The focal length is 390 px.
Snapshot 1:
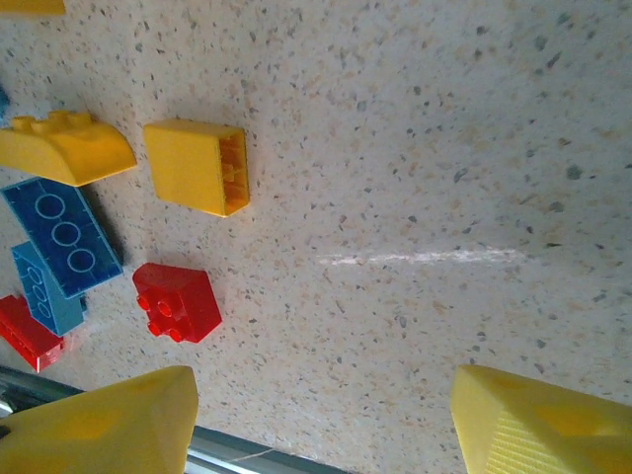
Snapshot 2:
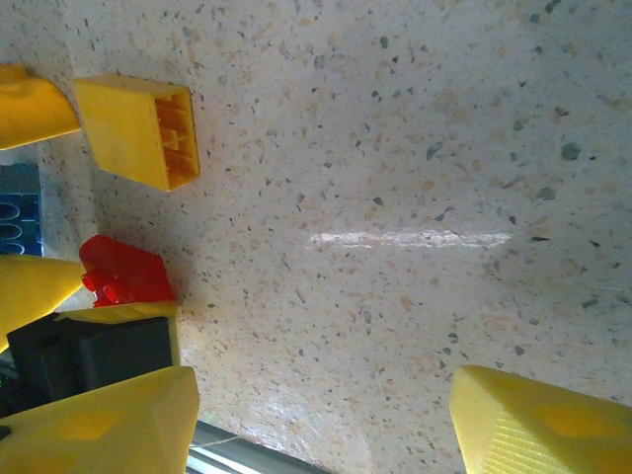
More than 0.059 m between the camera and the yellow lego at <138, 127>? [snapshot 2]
yes

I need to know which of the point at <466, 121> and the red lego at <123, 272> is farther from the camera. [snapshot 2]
the red lego at <123, 272>

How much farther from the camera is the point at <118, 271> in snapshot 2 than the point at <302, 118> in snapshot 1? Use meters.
0.047 m

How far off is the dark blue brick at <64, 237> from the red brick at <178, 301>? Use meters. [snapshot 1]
about 0.078 m

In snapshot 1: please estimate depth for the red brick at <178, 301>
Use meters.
about 0.185 m

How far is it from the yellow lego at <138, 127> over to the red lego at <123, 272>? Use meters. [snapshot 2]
about 0.084 m

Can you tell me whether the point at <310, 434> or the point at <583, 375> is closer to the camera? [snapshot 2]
the point at <583, 375>

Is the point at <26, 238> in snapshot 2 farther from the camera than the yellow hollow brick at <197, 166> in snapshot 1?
yes

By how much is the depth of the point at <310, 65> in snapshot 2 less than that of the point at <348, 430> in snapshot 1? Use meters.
0.095 m

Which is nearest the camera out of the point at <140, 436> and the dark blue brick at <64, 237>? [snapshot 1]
the point at <140, 436>

